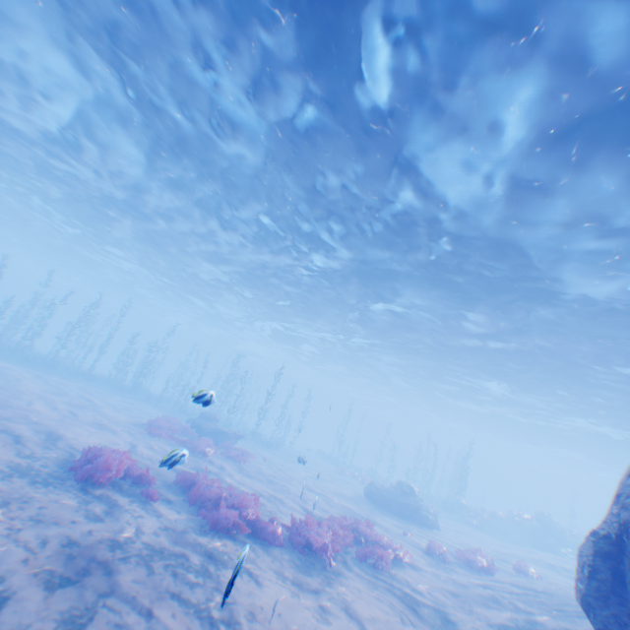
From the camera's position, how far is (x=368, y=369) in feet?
140

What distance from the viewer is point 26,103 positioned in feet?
51.3

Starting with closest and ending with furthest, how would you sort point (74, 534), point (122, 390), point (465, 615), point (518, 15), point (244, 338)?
1. point (74, 534)
2. point (518, 15)
3. point (465, 615)
4. point (122, 390)
5. point (244, 338)

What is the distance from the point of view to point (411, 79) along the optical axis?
8586 mm

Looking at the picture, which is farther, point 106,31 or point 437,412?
point 437,412

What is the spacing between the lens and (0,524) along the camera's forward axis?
18.4 ft

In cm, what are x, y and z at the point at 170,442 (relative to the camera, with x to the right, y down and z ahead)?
(-775, 685, 1694)

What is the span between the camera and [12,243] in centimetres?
5009

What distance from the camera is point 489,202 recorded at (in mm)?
11336

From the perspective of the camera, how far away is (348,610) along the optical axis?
23.3 ft

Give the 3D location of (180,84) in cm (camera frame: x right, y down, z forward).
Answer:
(-485, -833, 1137)

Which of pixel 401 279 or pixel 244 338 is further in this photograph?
pixel 244 338

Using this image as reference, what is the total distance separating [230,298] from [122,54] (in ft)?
81.7

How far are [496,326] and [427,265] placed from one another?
712cm

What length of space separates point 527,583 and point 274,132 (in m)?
20.0

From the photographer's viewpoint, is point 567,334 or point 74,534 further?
point 567,334

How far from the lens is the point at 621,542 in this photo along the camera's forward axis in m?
5.87

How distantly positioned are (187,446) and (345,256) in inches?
531

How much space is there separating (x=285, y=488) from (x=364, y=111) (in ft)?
56.2

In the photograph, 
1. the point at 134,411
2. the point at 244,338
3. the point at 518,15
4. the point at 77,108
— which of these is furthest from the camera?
the point at 244,338

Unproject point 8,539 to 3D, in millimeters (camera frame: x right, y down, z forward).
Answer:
(-5198, 3813, 5340)

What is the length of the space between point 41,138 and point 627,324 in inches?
1273

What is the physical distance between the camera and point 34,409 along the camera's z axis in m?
13.4
